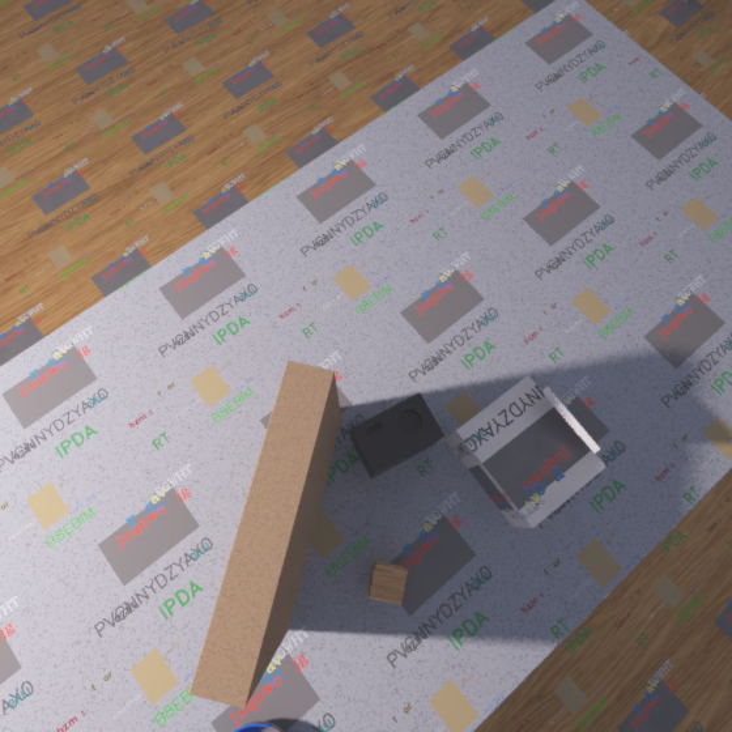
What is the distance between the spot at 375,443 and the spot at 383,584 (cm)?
12
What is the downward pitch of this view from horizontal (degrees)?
74
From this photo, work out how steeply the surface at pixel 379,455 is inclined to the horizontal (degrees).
0
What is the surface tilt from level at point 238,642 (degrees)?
0
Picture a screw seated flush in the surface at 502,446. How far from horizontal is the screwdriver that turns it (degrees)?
90
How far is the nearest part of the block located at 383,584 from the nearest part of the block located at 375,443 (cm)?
7
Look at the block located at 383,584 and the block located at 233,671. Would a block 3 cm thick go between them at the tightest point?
Yep
